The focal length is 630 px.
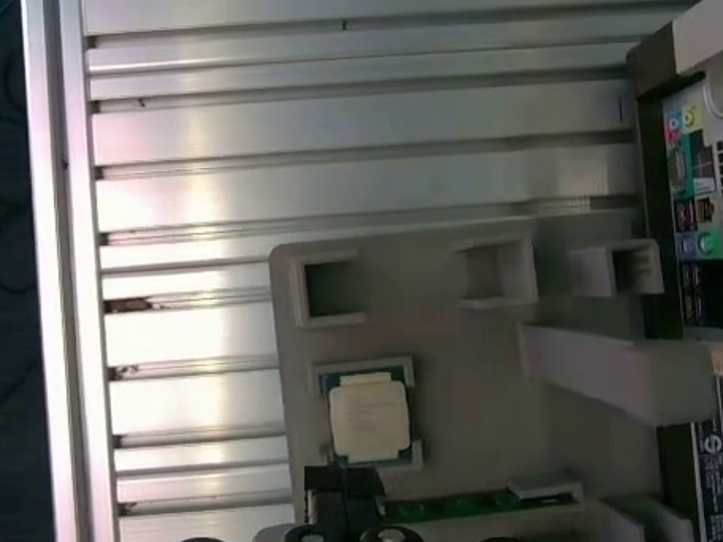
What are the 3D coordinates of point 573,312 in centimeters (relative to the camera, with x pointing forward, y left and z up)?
(38.3, -12.4, -2.5)

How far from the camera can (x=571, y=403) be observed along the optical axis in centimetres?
38.3

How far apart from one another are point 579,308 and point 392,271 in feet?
0.37

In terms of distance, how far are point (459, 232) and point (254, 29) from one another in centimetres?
17.3

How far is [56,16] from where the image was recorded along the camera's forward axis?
1.169 ft

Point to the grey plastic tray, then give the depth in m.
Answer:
[478, 341], 0.376 m

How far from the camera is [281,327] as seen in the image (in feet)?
1.19

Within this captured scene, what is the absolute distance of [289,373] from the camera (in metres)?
0.36

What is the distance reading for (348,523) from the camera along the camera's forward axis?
0.13 m

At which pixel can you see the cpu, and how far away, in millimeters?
(368, 417), 353 millimeters

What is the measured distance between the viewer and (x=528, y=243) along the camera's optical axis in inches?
13.34

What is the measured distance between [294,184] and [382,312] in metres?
0.09

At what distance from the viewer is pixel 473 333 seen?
0.38m

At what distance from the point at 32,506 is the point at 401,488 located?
3.433 feet

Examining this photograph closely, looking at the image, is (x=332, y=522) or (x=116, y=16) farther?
(x=116, y=16)

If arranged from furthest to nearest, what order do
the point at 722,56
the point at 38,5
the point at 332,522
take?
the point at 38,5 > the point at 722,56 > the point at 332,522

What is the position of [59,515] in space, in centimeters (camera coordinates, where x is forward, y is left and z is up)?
(35.0, 17.5, -14.2)

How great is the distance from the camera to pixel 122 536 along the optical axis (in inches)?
14.06

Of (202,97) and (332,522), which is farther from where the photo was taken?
(202,97)
